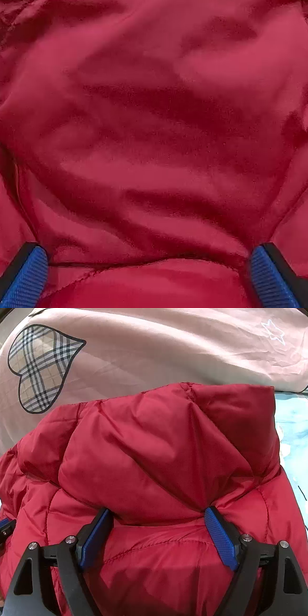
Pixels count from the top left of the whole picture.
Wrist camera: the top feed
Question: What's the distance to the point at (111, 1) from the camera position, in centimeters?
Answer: That's 9.3 centimeters.

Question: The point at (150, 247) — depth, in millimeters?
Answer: Roughly 109 millimeters.

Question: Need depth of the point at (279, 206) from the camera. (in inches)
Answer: About 4.6 inches from the camera.

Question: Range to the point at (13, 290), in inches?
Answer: Maybe 3.1 inches.

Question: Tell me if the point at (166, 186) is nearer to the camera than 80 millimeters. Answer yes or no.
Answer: No.

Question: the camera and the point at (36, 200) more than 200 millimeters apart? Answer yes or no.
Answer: No.

